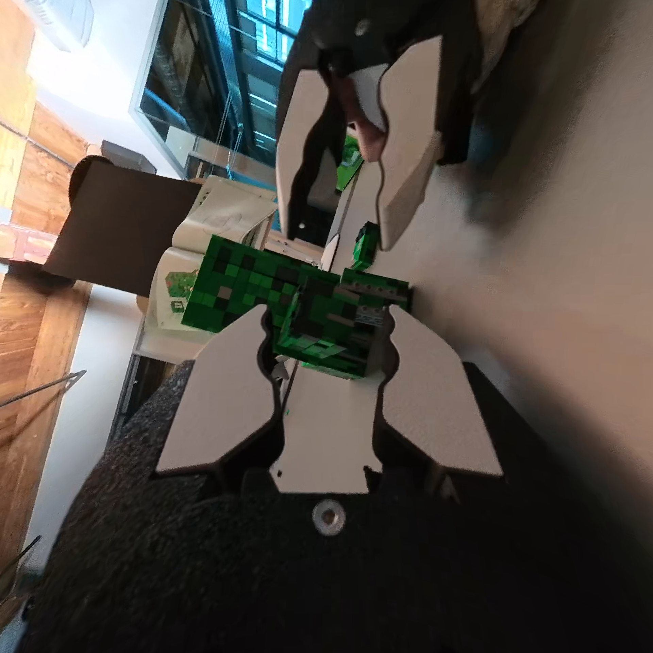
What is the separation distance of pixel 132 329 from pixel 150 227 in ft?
12.553

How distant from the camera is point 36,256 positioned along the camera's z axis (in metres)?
2.313

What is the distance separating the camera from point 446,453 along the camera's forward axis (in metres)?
0.064

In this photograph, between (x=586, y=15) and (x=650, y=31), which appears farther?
(x=586, y=15)

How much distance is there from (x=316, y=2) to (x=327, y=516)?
0.753 ft

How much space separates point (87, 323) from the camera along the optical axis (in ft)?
11.760

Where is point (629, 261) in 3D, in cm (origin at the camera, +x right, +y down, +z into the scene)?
(8.6, -1.9, 7.8)

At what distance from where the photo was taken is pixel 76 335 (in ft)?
11.622

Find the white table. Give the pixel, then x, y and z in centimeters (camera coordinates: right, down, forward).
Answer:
(332, 424), at (0.6, 9.9, 27.6)

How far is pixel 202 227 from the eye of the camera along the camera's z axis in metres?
0.579

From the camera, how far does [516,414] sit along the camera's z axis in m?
0.074

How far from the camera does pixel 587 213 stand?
9.3cm

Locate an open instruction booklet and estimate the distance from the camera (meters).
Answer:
(219, 226), 0.572 meters

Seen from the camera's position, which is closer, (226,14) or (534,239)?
(534,239)

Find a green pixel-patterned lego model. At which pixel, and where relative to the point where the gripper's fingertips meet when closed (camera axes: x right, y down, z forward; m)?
[318,318], offset (-0.005, 0.005, 0.000)

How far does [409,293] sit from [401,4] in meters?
0.147

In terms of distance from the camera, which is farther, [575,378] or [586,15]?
[586,15]

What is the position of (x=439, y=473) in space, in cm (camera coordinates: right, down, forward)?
(2.6, 3.3, 6.2)

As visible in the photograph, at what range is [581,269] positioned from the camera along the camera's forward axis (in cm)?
9.0

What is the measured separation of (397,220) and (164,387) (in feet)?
0.403

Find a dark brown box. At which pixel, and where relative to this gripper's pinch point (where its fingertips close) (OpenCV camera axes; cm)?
[116,226], offset (-47.5, -21.7, 47.6)
